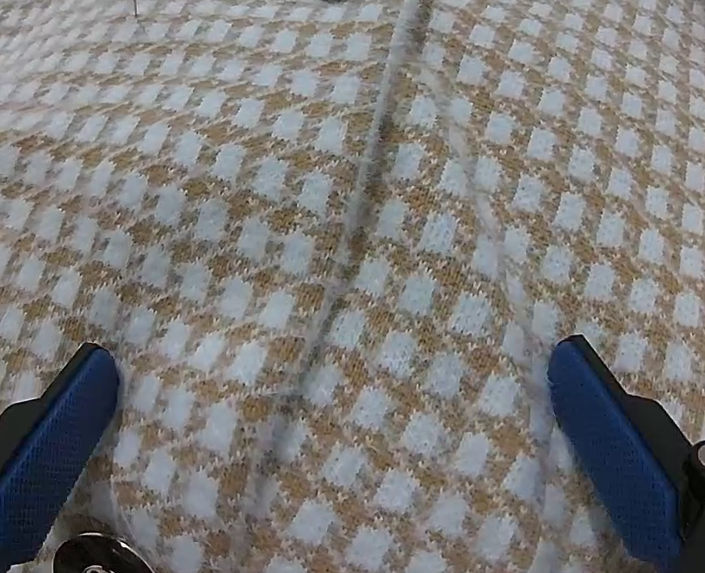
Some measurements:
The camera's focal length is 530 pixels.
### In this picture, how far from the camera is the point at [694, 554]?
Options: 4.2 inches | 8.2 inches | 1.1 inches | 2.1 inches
2.1 inches

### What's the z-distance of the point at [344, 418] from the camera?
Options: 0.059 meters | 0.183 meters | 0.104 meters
0.104 meters

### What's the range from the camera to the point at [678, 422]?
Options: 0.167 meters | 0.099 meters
0.099 meters

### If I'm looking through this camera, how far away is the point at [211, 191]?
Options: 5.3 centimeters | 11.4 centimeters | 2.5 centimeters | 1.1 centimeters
11.4 centimeters

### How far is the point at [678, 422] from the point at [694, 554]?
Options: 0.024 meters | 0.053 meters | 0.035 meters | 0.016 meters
0.053 meters

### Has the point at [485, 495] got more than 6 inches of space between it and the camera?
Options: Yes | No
No

